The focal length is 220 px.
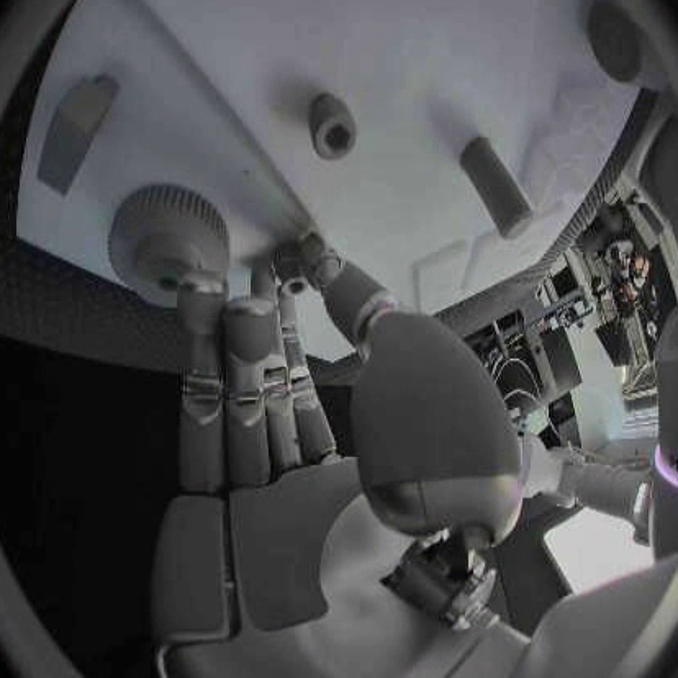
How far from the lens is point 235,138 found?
0.207 feet

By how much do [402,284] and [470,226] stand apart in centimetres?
7.7

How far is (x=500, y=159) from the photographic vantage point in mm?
68

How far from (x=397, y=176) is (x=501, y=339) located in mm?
1282

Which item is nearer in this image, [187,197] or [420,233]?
[187,197]

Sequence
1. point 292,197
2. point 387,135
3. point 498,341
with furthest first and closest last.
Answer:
point 498,341
point 292,197
point 387,135

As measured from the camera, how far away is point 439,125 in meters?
0.066

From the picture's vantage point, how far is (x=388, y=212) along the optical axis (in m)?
0.108

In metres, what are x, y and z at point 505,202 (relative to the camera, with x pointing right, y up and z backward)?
(0.065, 0.043, -0.065)

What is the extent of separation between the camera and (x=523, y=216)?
0.062 m

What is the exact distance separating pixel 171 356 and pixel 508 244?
0.358m

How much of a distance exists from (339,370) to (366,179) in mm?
409

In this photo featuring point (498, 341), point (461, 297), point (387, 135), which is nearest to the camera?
point (387, 135)

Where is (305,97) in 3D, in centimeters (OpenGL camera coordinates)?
(-1.0, 5.8, -5.1)

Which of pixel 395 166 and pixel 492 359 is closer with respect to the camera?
pixel 395 166

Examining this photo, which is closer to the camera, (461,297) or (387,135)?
(387,135)

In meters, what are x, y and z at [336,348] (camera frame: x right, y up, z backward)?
(-0.004, -0.010, -0.315)

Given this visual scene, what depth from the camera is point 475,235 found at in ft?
0.521

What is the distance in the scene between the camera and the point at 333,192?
3.38 inches

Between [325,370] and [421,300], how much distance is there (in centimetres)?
25.1

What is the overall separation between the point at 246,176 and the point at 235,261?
49 millimetres

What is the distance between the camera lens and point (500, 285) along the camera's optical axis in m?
0.310

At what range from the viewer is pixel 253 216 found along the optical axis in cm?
9.7
